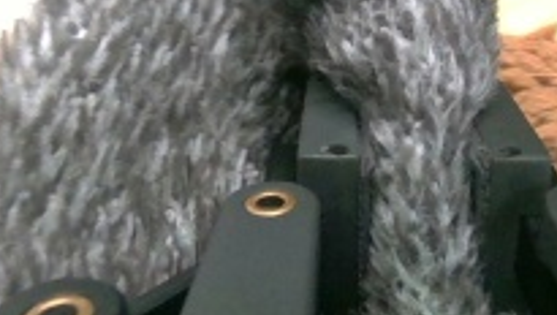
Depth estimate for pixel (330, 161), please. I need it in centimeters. 8.2 cm
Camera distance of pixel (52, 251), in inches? 3.9 in
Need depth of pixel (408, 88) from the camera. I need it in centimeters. 8.4 cm
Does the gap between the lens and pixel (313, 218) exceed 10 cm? no
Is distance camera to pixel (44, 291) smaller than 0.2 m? yes
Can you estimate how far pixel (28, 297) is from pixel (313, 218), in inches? 1.3 in
